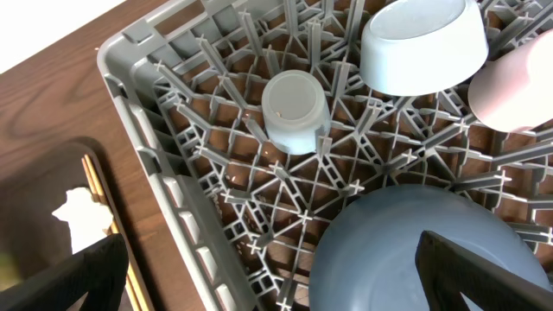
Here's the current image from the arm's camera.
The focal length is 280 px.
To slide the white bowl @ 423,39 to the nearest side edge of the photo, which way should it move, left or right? Right.
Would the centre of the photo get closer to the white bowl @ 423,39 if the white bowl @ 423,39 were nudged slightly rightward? No.
